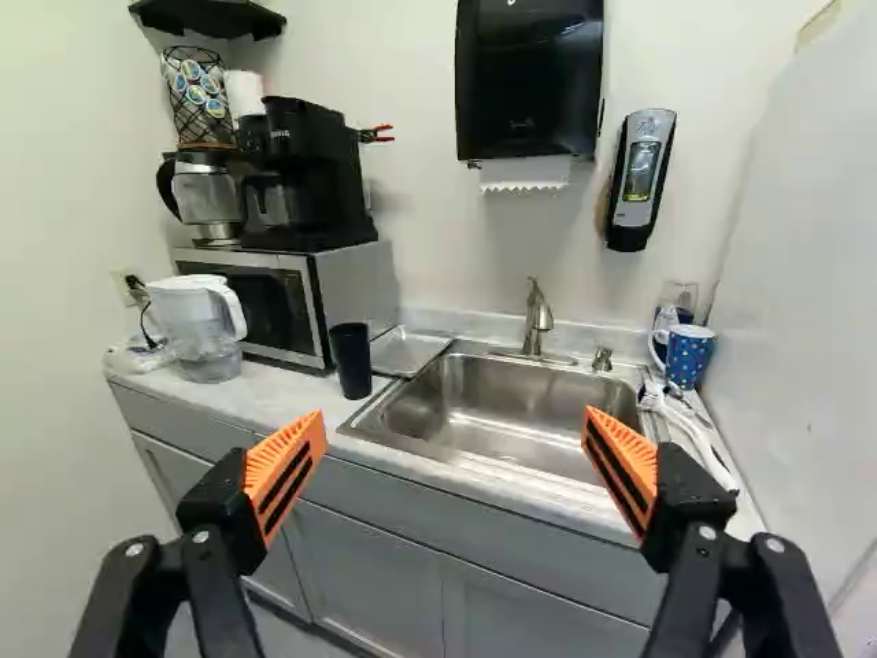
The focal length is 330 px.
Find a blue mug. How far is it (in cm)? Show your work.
Position in the image: (689, 348)
Opposite edges: (686, 390), (693, 324)
Size in pixels = sqrt((693 - 686)^2 + (390 - 324)^2) = 66 px
Real size ≈ 15.8 cm
Depth = focal length * real size / size in pixels = 330 * 15.8 / 66 = 79.0 cm
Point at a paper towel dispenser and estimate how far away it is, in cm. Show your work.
Position in the image: (528, 54)
Opposite edges: (456, 80), (600, 80)
Size in pixels = 600 - 456 = 144 px
Real size ≈ 29.0 cm
Depth = focal length * real size / size in pixels = 330 * 29.0 / 144 = 66.5 cm
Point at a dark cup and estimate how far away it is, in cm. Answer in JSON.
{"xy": [348, 336], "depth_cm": 74.4}
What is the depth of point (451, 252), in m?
1.08
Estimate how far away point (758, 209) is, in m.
0.64
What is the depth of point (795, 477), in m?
0.41
